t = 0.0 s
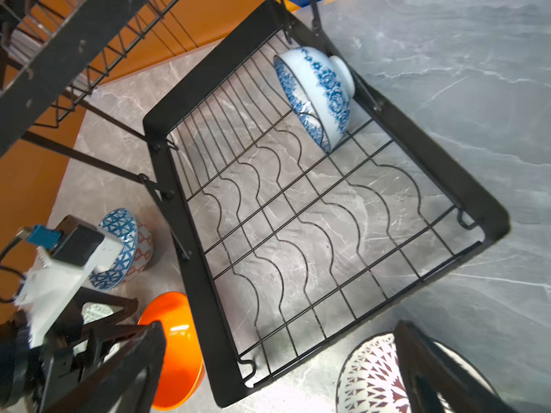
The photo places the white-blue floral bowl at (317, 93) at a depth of 213mm.
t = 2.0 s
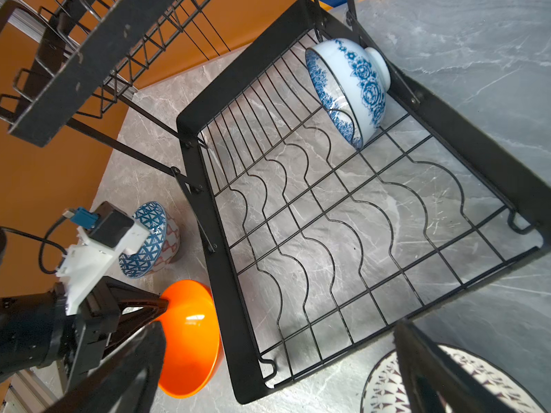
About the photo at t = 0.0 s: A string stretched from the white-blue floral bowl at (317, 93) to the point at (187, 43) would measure 482mm.
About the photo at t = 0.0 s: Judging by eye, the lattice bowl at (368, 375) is 196mm from the camera.
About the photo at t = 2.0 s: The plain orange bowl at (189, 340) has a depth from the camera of 311mm.
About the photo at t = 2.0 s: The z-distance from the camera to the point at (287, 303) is 287mm.
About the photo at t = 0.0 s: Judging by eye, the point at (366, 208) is 274mm from the camera.
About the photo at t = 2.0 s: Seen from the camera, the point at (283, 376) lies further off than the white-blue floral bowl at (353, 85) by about 63mm.
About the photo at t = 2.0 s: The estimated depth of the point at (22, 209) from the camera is 533mm.
